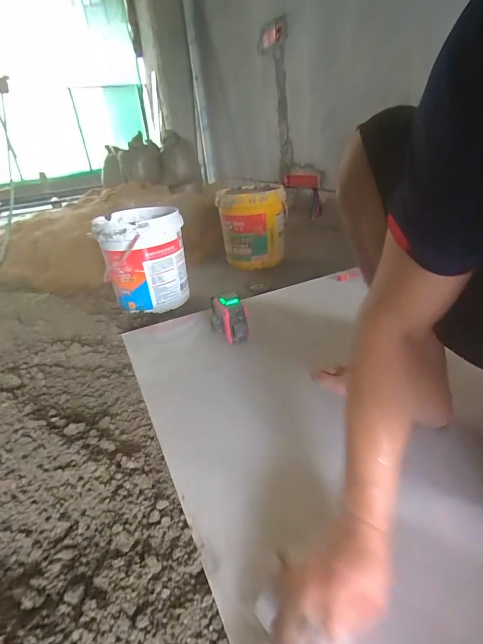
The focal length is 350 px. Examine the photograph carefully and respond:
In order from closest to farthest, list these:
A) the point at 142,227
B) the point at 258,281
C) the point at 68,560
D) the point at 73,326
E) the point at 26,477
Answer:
the point at 68,560 → the point at 26,477 → the point at 73,326 → the point at 142,227 → the point at 258,281

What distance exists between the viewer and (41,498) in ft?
1.79

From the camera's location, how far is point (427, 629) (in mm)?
364

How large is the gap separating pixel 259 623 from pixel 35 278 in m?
1.95

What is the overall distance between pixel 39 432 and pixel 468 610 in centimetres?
66.0

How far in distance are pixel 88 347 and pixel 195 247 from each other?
108.0 cm

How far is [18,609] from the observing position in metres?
0.43

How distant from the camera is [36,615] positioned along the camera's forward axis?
413 millimetres

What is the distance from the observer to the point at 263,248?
175.3cm

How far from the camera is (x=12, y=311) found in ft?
3.12

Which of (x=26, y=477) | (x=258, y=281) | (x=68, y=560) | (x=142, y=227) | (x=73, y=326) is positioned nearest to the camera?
(x=68, y=560)

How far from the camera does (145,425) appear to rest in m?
0.68

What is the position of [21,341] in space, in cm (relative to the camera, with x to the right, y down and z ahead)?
(-56.3, 5.0, 91.0)

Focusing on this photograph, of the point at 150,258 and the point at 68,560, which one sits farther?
the point at 150,258

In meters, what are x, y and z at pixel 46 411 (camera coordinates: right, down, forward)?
(-0.383, 0.177, 0.698)

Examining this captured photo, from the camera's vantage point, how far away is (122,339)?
1000 mm

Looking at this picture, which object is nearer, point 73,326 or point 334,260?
point 73,326

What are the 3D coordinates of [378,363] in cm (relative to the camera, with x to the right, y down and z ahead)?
(16.3, 5.0, 42.2)

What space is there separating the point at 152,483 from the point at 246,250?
1.37 m

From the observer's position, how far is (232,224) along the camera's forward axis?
1.73 m

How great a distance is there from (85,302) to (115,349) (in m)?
0.37

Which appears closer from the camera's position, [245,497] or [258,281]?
[245,497]

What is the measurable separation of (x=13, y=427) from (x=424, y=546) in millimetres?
678
